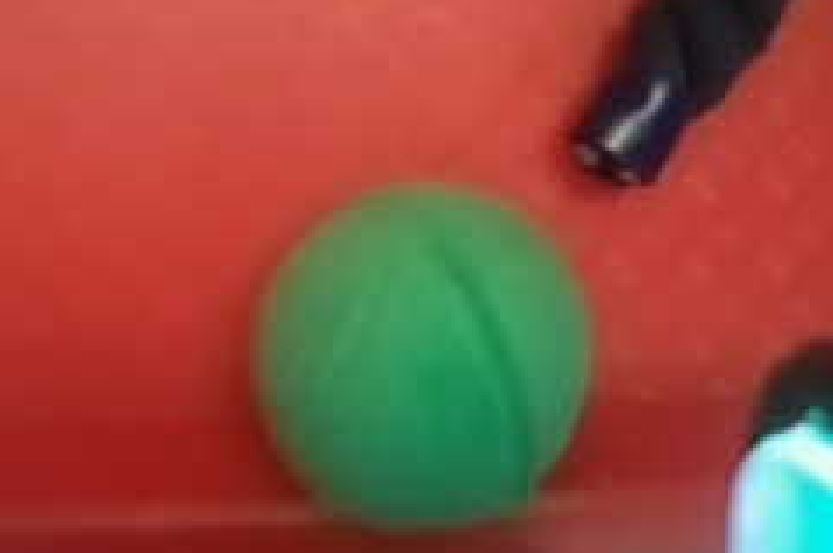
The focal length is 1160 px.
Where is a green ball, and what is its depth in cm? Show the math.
Pixel: (425, 351)
Opposite edges: (425, 187), (425, 530)
Size in the image = 530 − 187 = 343 px
Real size ≈ 4.2 cm
Depth = focal length × real size / size in the image = 1160 × 4.2 / 343 = 14.2 cm
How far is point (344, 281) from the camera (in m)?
0.140
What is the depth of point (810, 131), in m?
0.169
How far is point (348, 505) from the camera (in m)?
0.141
